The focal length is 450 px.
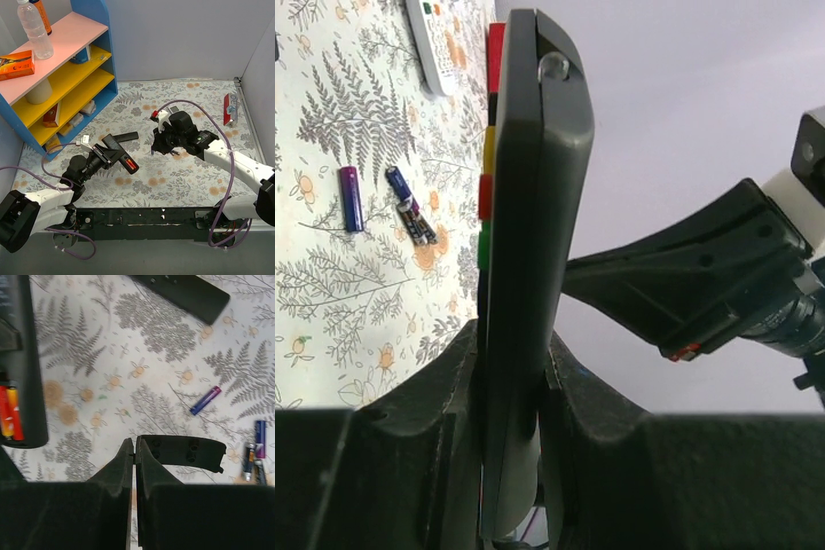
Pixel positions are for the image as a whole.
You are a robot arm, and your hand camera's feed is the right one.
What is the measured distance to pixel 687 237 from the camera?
0.864ft

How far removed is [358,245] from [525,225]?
26.6 cm

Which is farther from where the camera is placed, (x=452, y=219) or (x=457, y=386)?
(x=452, y=219)

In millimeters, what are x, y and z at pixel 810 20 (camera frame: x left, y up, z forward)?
(-400, 392, 720)

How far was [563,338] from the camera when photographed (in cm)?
81.1

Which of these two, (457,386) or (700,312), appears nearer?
(457,386)

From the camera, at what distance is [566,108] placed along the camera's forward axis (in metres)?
0.061

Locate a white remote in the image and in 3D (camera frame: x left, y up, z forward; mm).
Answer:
[431,46], at (110, 212, 408)

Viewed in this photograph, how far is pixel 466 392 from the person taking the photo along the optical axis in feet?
0.283

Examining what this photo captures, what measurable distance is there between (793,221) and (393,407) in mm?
251

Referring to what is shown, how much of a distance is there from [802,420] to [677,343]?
0.821 ft

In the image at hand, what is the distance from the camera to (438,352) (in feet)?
1.327

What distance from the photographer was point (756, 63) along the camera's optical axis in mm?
735

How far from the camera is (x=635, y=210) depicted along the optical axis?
2.545ft

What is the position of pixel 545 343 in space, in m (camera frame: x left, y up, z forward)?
(0.001, -0.012, 0.082)

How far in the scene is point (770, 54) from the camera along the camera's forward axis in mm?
731

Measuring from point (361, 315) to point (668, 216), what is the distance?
1.926 ft

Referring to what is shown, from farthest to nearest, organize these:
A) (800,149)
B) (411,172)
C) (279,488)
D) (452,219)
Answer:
(452,219) > (411,172) > (800,149) > (279,488)
